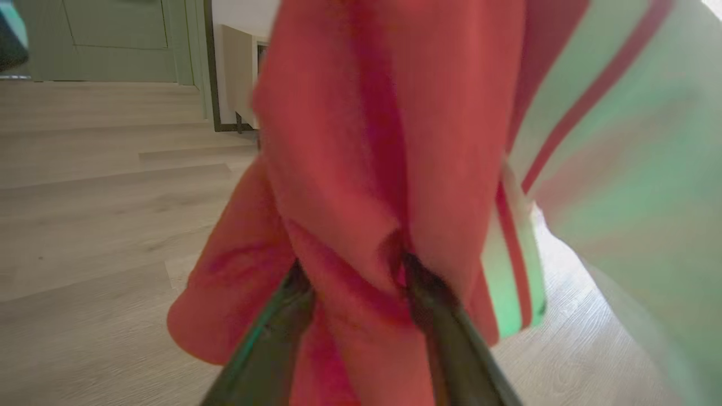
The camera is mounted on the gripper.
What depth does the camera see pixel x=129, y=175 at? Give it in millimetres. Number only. 1045
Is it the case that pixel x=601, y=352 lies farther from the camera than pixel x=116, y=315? Yep
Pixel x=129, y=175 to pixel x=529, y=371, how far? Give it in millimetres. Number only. 1431
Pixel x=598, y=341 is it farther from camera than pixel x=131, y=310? Yep
